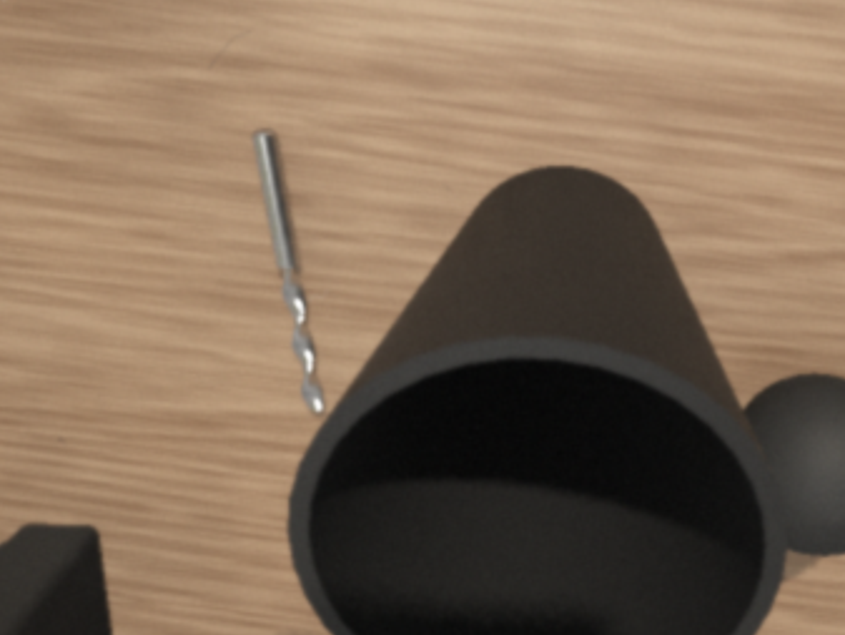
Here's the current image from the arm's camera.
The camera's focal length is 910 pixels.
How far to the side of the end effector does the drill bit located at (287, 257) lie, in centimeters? Left by 5.5 cm.
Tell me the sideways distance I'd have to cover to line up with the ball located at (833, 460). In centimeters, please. Right by 6.8 cm.
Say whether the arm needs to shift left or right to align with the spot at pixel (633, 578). Right.
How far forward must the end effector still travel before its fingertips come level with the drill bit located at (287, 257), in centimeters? 11.7 cm.
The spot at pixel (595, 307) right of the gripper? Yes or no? Yes.
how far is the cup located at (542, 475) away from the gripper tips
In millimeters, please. 78 mm.
